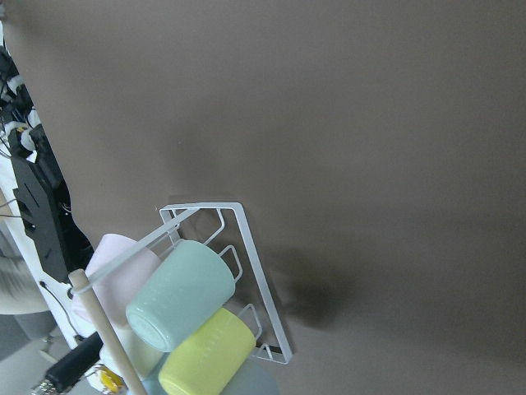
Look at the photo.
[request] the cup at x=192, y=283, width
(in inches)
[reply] 2.5 inches
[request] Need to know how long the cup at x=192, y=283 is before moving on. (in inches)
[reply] 3.9 inches
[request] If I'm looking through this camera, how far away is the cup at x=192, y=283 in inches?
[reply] 13.6 inches
